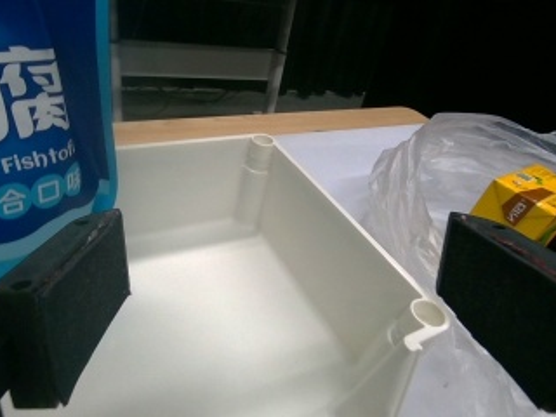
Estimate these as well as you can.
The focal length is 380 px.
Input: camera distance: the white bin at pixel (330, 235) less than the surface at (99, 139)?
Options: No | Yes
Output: No
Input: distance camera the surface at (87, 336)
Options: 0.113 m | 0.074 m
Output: 0.074 m
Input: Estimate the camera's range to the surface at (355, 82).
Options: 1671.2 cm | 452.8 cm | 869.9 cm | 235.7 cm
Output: 235.7 cm
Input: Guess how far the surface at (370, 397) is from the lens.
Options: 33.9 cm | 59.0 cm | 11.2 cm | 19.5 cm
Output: 19.5 cm
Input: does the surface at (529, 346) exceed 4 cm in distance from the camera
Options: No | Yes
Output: Yes
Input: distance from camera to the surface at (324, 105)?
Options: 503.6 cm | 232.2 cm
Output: 232.2 cm
